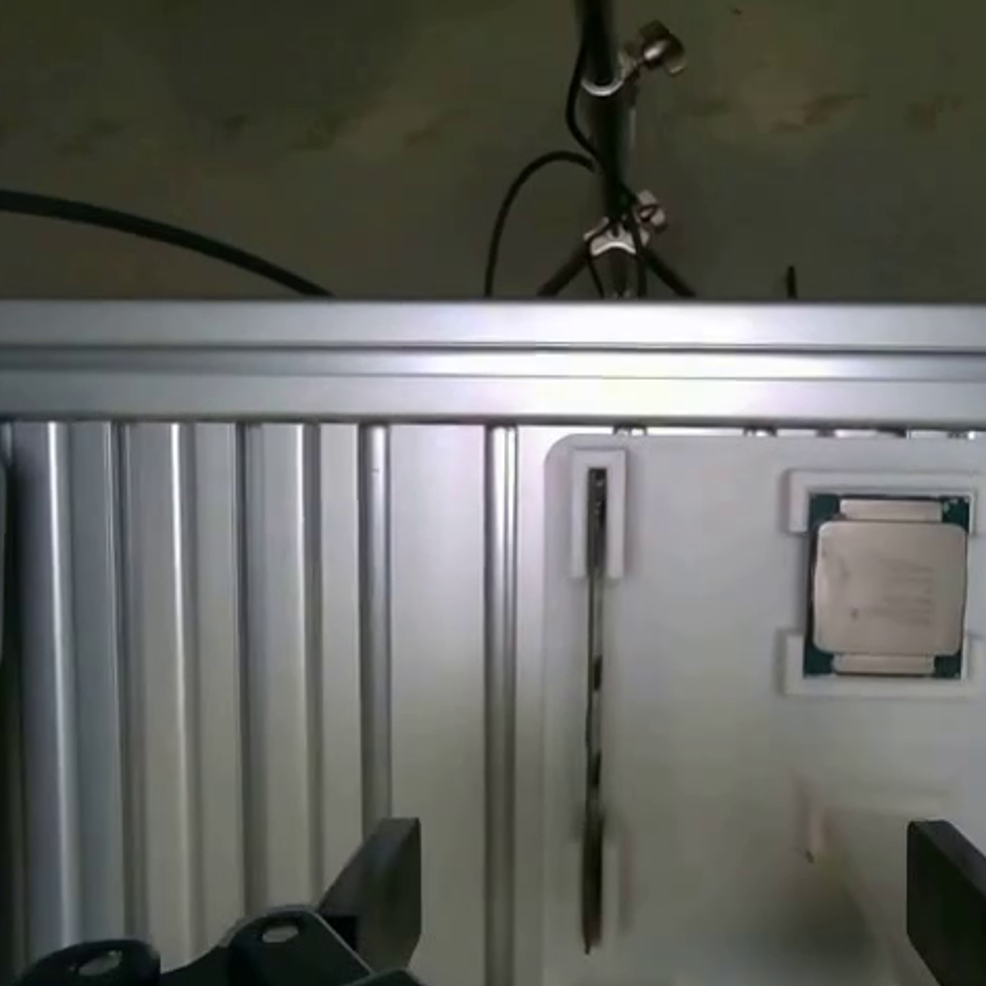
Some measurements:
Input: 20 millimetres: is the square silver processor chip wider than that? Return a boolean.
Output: True
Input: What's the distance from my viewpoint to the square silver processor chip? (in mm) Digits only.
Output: 230
